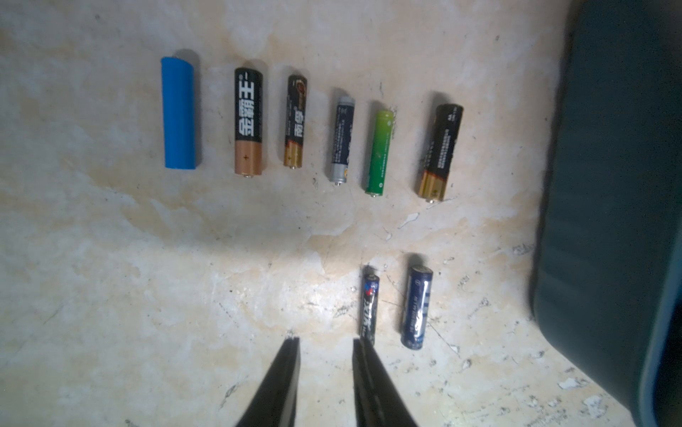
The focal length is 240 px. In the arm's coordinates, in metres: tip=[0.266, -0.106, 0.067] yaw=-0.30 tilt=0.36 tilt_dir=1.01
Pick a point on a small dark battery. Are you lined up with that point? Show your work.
Small dark battery: at (370, 292)
Where the gripper would land: (324, 288)
Gap right in the picture ≈ 0.027 m
Gap up in the picture ≈ 0.001 m
Picture right, in the arm's axes = (cos(yaw), sin(yaw)) = (cos(-0.30), sin(-0.30)) = (0.955, -0.296)
Picture up, in the arm's axes = (-sin(yaw), cos(yaw)) = (0.296, 0.955)
Move = gap right · picture right + gap up · picture up = 0.027 · (0.955, -0.296) + 0.001 · (0.296, 0.955) = (0.026, -0.007) m
New position = tip + move = (0.266, -0.106) + (0.026, -0.007) = (0.292, -0.113) m
Length of the move = √(0.026² + (-0.007)²) = 0.027 m
Lined up (within 0.02 m)? 0.027 ≥ 0.02, so no
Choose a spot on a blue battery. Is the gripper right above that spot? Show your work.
Blue battery: at (176, 68)
Where the gripper would land: (324, 288)
Gap right in the picture ≈ -0.071 m
Gap up in the picture ≈ 0.112 m
Picture right, in the arm's axes = (cos(yaw), sin(yaw)) = (cos(-0.30), sin(-0.30)) = (0.955, -0.296)
Picture up, in the arm's axes = (-sin(yaw), cos(yaw)) = (0.296, 0.955)
Move = gap right · picture right + gap up · picture up = -0.071 · (0.955, -0.296) + 0.112 · (0.296, 0.955) = (-0.035, 0.128) m
New position = tip + move = (0.266, -0.106) + (-0.035, 0.128) = (0.231, 0.022) m
Length of the move = √((-0.035)² + 0.128²) = 0.133 m
Lined up (within 0.02 m)? 0.133 ≥ 0.02, so no
